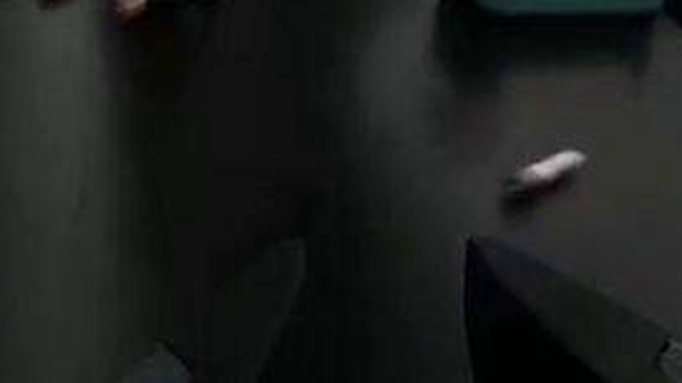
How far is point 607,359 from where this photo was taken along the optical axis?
7.2 cm

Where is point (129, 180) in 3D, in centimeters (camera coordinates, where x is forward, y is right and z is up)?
(34.6, -9.0, 0.5)

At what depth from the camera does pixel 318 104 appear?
0.416 m

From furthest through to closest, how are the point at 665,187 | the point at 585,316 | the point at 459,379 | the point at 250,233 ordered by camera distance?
the point at 665,187
the point at 250,233
the point at 459,379
the point at 585,316

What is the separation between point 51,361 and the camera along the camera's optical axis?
0.261m

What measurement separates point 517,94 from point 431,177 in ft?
0.337

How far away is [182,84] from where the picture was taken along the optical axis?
41.8 centimetres

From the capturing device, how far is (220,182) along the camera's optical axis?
0.351 meters

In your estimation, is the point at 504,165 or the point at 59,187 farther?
the point at 504,165

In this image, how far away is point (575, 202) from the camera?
36.8 centimetres

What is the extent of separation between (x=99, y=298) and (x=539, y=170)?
0.204 meters

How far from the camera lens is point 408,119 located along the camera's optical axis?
0.414 meters

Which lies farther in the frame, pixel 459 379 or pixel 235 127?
pixel 235 127

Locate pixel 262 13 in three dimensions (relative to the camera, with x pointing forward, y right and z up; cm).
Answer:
(49.8, -4.8, 11.0)

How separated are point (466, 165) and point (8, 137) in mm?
210

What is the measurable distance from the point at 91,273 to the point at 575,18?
37.5cm

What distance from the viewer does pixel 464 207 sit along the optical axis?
35.6cm

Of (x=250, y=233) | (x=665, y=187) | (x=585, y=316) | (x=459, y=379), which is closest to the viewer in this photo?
(x=585, y=316)

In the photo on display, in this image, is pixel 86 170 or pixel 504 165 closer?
pixel 86 170

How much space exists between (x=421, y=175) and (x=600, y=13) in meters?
0.241

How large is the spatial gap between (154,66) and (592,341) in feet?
1.255

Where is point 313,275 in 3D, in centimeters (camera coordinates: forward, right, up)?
(31.0, -1.1, -3.1)

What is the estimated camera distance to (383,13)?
1.699 ft
